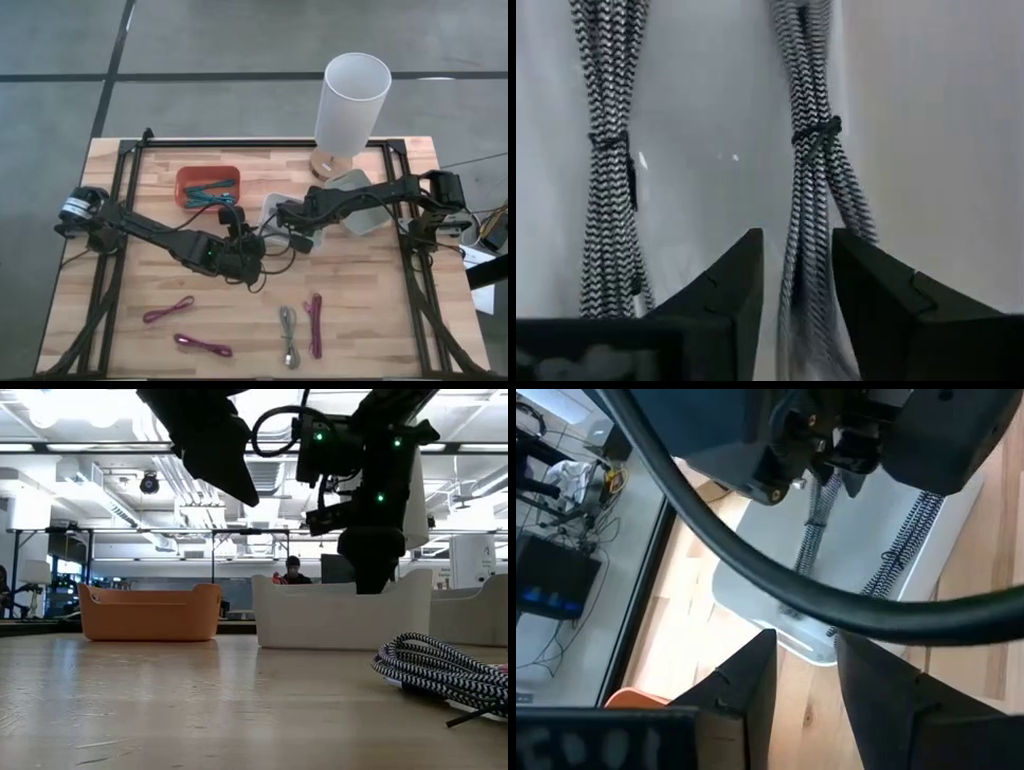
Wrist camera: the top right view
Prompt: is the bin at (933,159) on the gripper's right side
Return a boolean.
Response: True

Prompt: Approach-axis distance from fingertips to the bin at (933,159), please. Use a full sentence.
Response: The forward offset of the bin at (933,159) from the gripper's fingertips along the gripper's pointing direction is 6.2 centimetres.

